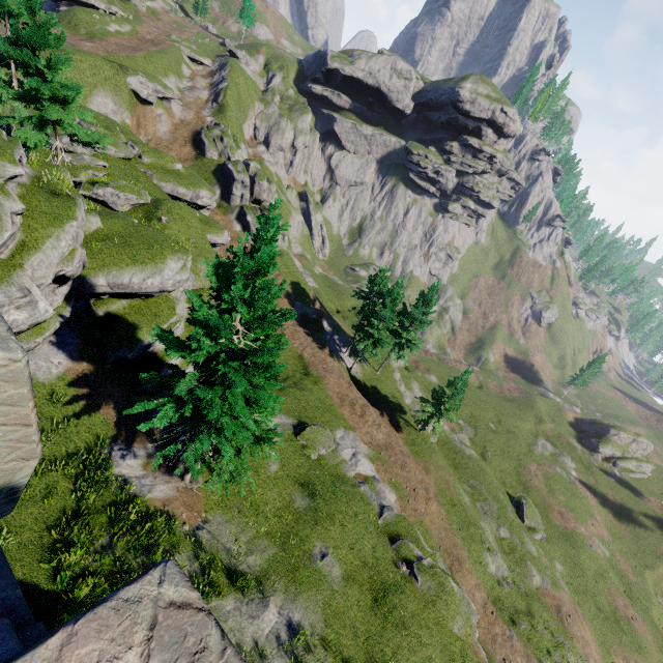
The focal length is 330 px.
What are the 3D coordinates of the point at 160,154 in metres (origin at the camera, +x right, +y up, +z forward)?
(-17.10, 17.62, 33.06)

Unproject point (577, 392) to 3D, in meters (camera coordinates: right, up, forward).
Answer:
(58.82, -14.49, 79.25)

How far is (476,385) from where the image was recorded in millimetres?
64750

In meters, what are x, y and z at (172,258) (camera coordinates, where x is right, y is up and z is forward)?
(-9.20, 4.23, 19.19)

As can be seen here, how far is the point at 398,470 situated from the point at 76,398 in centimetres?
2686

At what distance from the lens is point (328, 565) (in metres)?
18.4

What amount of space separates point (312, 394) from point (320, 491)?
1201 cm

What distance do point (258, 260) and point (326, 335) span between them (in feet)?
106

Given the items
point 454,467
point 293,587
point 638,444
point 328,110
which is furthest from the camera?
point 328,110

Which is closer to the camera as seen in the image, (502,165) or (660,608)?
(660,608)

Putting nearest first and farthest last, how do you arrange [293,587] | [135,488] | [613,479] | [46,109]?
[135,488]
[293,587]
[46,109]
[613,479]

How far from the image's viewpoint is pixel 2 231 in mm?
11539

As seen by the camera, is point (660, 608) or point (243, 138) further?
point (243, 138)

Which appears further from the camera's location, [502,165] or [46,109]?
[502,165]

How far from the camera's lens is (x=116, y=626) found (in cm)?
132

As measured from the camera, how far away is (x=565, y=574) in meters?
36.5

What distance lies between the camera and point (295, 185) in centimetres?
6850

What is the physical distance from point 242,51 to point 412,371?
6985cm

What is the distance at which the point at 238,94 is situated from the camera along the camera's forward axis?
6044 centimetres

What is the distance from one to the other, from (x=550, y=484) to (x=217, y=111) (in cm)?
7762

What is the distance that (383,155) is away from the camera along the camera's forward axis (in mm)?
74625

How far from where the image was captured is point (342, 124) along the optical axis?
7050cm

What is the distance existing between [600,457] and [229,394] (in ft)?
242
